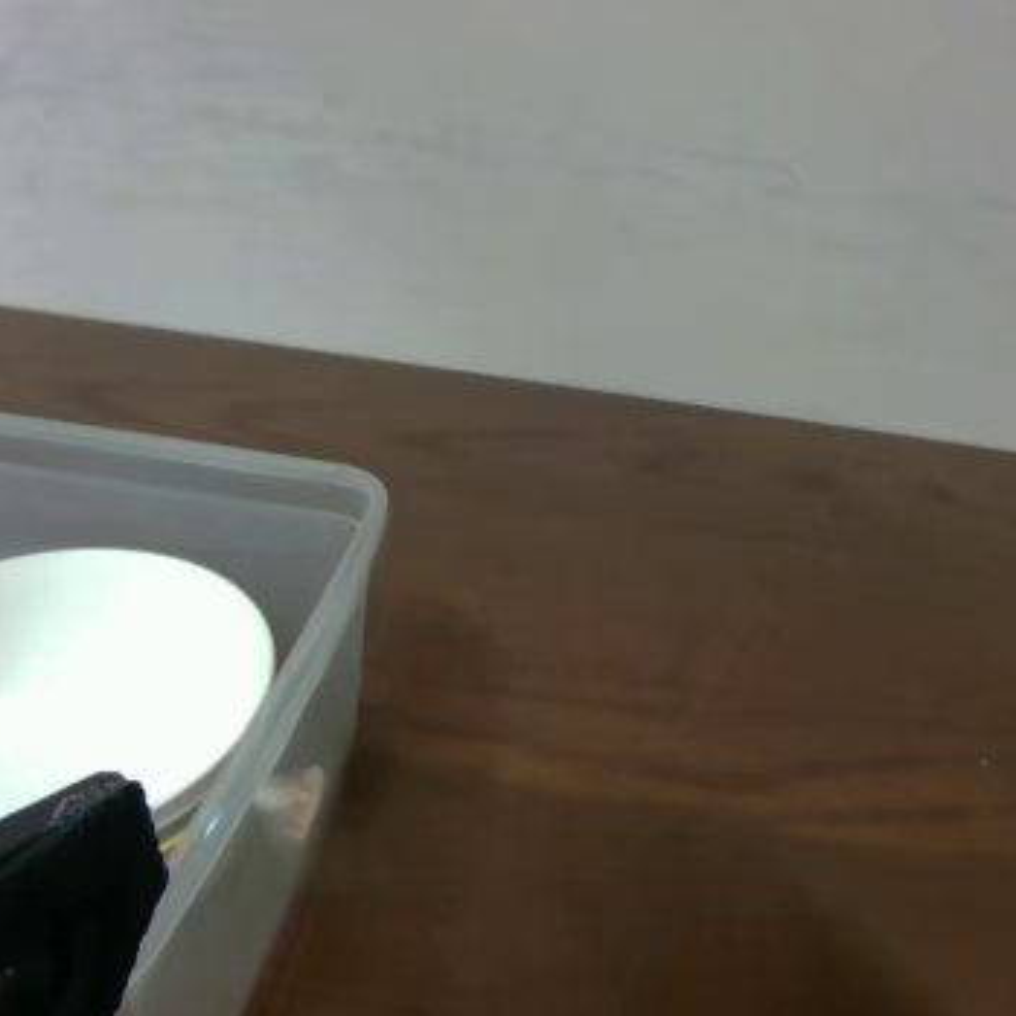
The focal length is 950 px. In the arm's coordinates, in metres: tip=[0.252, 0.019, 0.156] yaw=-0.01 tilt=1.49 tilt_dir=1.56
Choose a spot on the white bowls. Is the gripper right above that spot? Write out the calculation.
White bowls: pixel (7, 714)
Going straight down, the gripper lands: below the picture
Error right in the picture: about -0.161 m
Error up in the picture: about 0.138 m
Picture right, in the arm's axes = (cos(yaw), sin(yaw)) = (cos(-0.01), sin(-0.01)) = (1.000, -0.010)
Picture up, in the arm's axes = (-sin(yaw), cos(yaw)) = (0.010, 1.000)
Move = error right * picture right + error up * picture up = -0.161 * (1.000, -0.010) + 0.138 * (0.010, 1.000) = (-0.160, 0.140) m
New position = tip + move = (0.252, 0.019) + (-0.160, 0.140) = (0.092, 0.159) m
Length of the move = sqrt((-0.160)^2 + 0.140^2) = 0.213 m
Lined up (within 0.02 m)? 0.213 >= 0.02, so no
